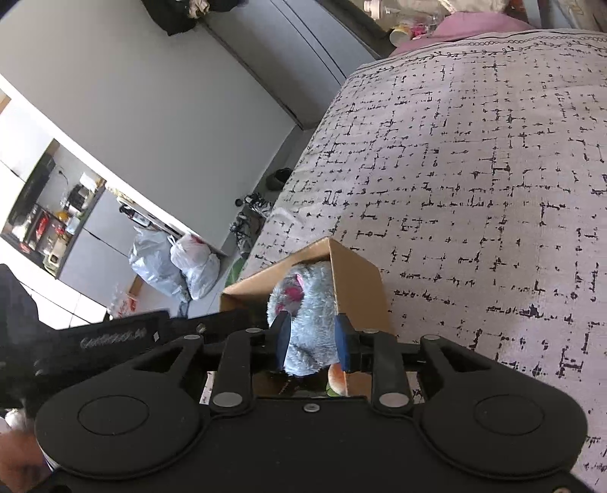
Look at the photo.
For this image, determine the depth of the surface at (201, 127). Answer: ~1263 millimetres
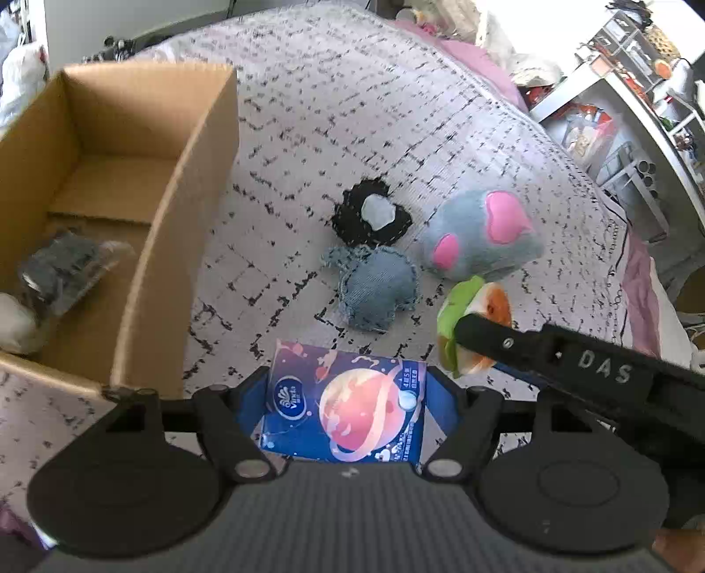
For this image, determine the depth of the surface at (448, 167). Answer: ~332 millimetres
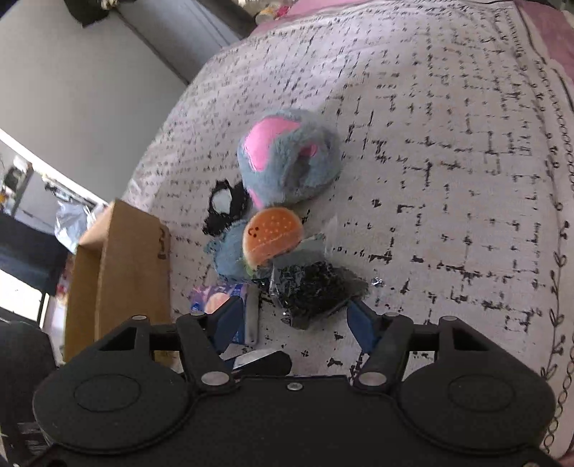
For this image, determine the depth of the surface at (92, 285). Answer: ~334 millimetres
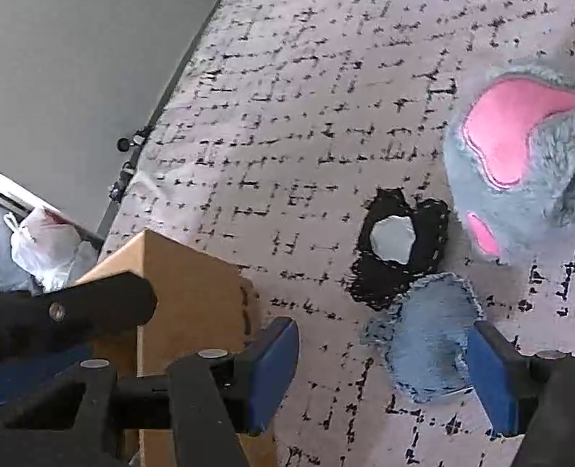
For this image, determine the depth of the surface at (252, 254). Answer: ~409 millimetres
